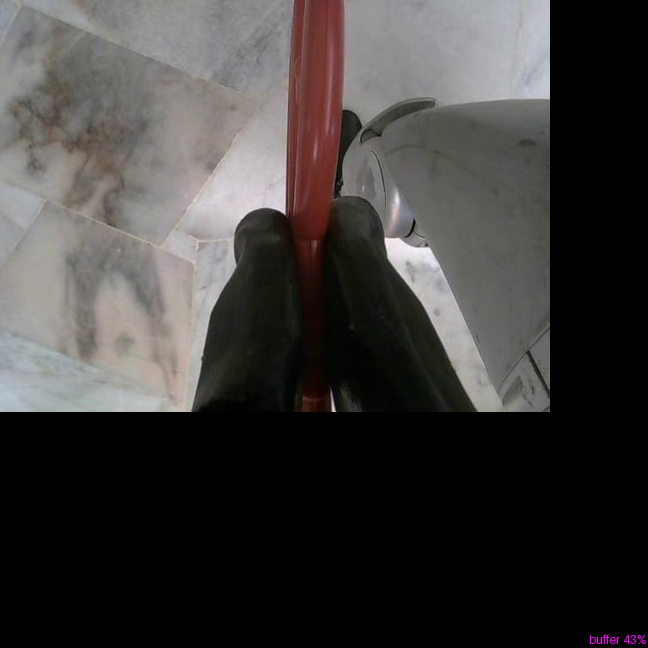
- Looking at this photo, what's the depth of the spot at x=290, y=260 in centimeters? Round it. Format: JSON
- {"answer_cm": 7}
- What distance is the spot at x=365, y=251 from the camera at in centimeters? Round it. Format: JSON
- {"answer_cm": 7}
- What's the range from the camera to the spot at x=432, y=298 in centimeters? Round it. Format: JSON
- {"answer_cm": 63}
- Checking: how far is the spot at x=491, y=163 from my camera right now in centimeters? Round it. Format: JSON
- {"answer_cm": 14}
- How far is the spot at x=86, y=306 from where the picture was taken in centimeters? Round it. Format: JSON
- {"answer_cm": 72}
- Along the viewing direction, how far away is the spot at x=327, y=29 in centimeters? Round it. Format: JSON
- {"answer_cm": 7}
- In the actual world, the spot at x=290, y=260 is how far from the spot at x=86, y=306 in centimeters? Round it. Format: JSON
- {"answer_cm": 78}
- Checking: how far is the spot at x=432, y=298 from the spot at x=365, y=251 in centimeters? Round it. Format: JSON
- {"answer_cm": 64}
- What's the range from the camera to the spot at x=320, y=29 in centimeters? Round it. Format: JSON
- {"answer_cm": 7}
